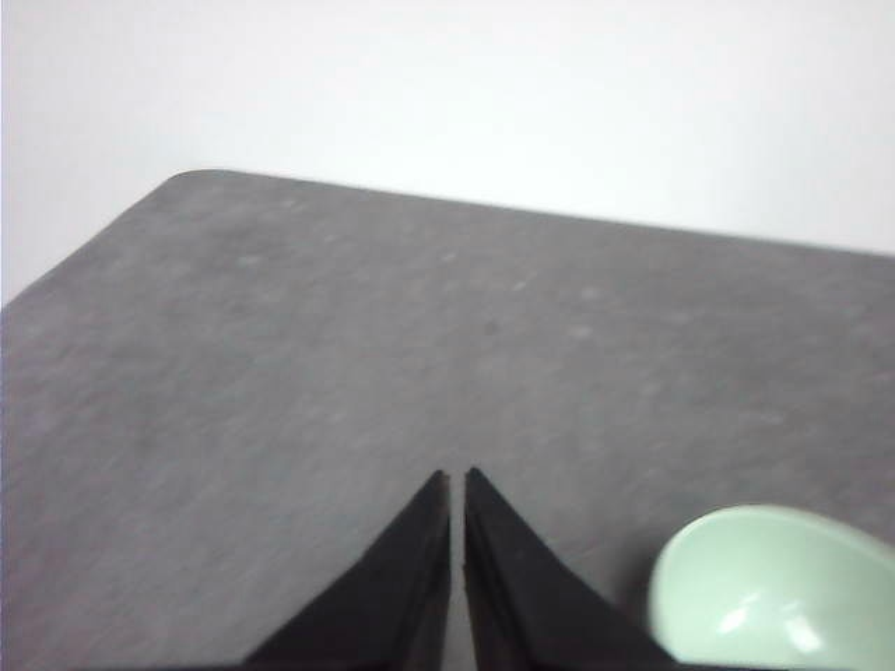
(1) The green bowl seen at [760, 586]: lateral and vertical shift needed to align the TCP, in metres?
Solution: right: 0.140 metres; down: 0.143 metres
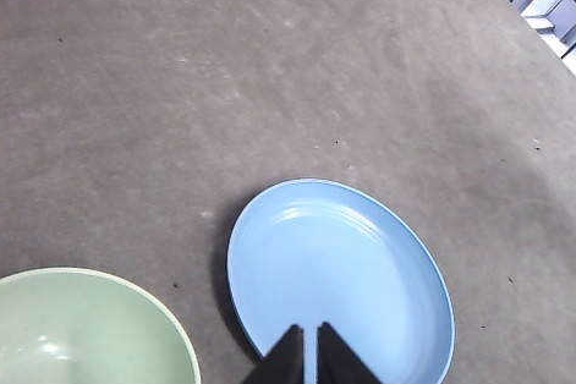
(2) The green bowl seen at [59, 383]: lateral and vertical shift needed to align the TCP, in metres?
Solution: left: 0.148 metres; down: 0.140 metres
